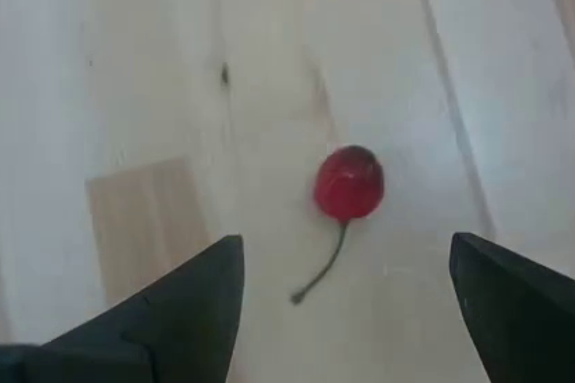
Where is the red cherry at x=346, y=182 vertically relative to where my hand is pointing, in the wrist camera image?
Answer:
Roughly 0.6 centimetres up.
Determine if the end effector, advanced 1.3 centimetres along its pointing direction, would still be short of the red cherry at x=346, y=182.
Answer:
Yes
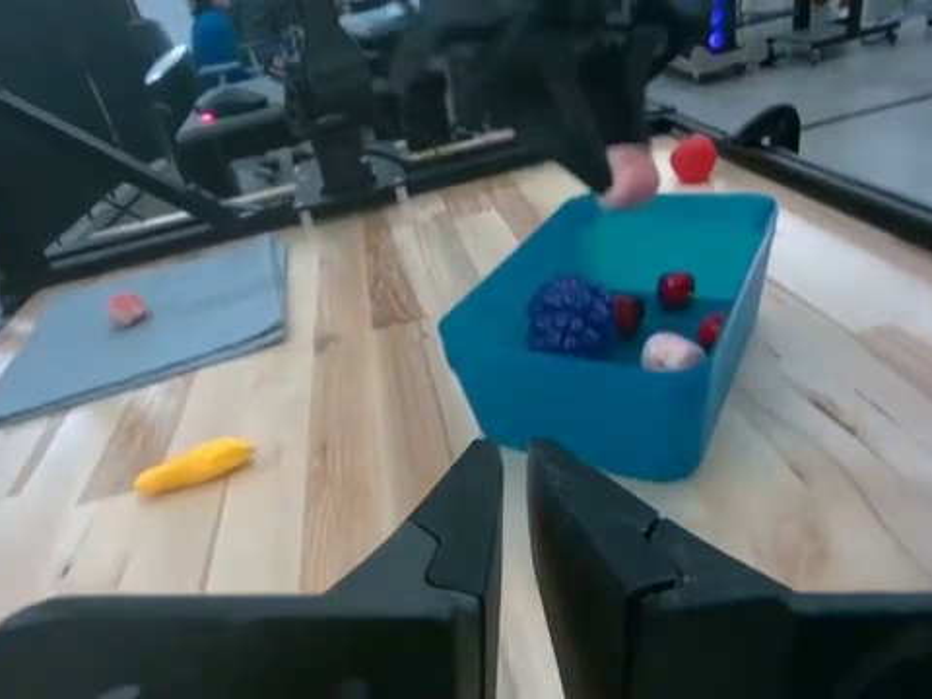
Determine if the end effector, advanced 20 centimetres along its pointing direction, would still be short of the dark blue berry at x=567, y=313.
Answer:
Yes
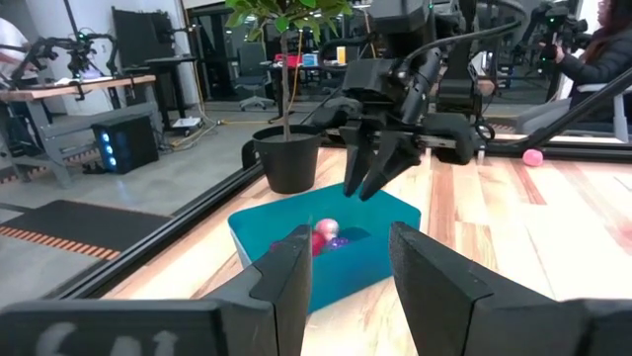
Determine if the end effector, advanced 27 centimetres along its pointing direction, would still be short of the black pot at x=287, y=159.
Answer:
Yes
